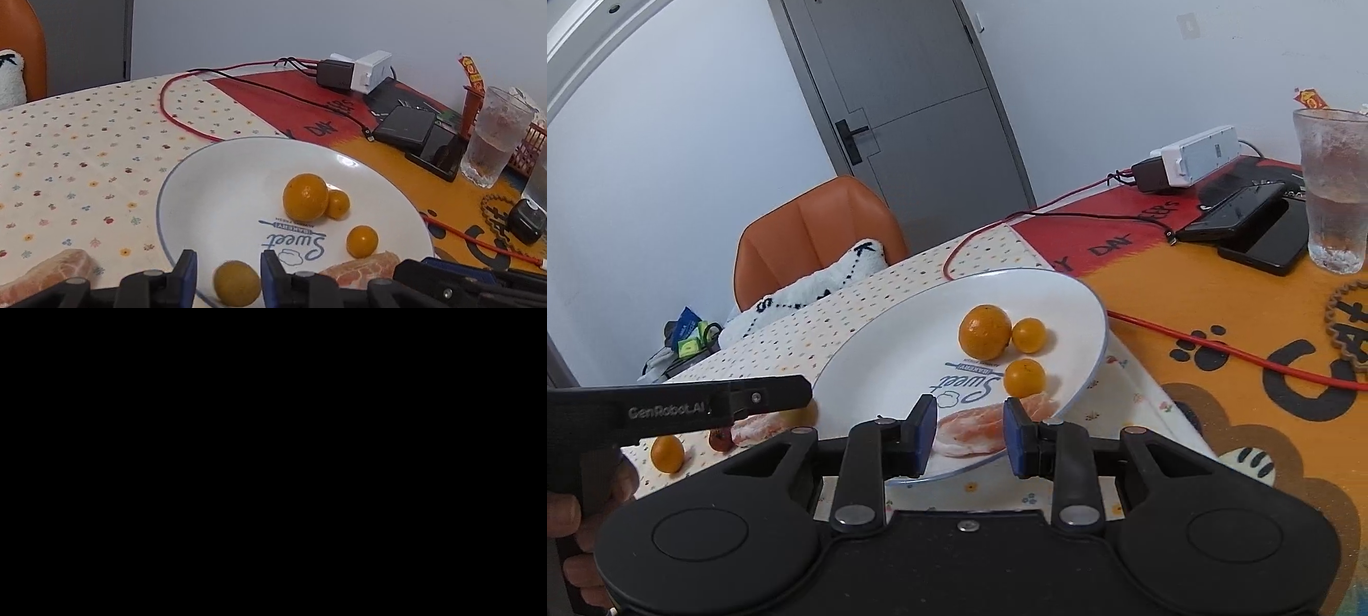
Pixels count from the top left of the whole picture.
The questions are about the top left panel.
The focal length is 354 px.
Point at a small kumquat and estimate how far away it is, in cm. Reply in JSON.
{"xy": [337, 203], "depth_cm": 28.2}
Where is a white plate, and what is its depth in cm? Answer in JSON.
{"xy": [216, 184], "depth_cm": 28.8}
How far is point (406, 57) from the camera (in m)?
0.714
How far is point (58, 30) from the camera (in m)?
1.516
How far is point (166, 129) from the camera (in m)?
0.387
